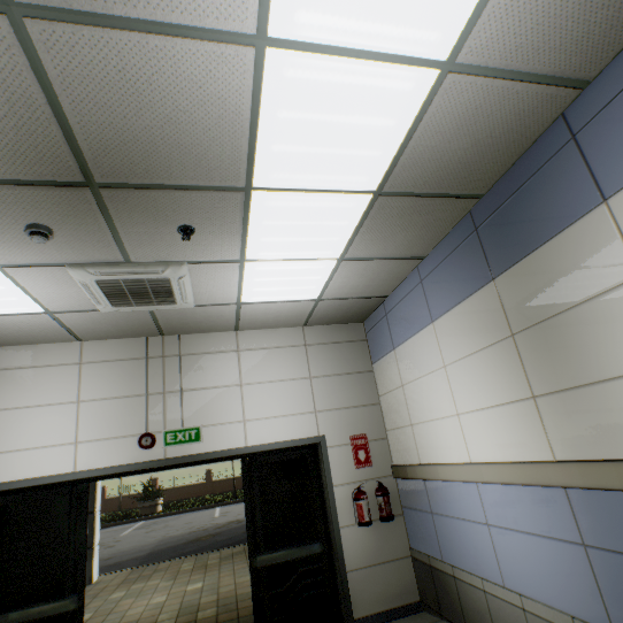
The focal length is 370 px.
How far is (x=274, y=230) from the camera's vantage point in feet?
10.5

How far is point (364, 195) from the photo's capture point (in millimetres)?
2945

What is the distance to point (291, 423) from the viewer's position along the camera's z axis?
502cm

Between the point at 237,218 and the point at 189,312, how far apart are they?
6.27 ft

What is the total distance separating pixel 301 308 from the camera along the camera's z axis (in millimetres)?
4922

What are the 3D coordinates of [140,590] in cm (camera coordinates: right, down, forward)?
(-342, 559, 713)

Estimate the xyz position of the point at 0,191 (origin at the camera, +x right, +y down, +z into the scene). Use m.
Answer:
(-1.96, -0.75, 2.37)

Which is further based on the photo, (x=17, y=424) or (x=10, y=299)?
(x=17, y=424)

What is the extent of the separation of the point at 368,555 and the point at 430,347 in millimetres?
2840

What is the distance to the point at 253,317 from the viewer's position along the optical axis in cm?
497

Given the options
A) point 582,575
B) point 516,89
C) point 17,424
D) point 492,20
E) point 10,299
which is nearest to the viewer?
point 492,20

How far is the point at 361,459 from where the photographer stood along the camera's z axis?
198 inches

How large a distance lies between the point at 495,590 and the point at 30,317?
5.37 metres

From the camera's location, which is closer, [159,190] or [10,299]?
[159,190]

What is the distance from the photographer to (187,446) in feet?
15.2

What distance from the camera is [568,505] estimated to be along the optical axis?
2.50 meters

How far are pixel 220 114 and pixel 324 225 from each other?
1343 mm

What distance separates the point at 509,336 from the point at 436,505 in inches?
91.0

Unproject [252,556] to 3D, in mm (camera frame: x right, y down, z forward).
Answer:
(-738, 3066, 4452)

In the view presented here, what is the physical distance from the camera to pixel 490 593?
3.26 meters

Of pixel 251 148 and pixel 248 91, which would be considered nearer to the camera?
pixel 248 91

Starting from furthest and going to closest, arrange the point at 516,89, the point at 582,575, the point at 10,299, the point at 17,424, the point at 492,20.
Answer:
the point at 17,424 → the point at 10,299 → the point at 582,575 → the point at 516,89 → the point at 492,20

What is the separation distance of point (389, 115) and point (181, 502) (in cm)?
3001
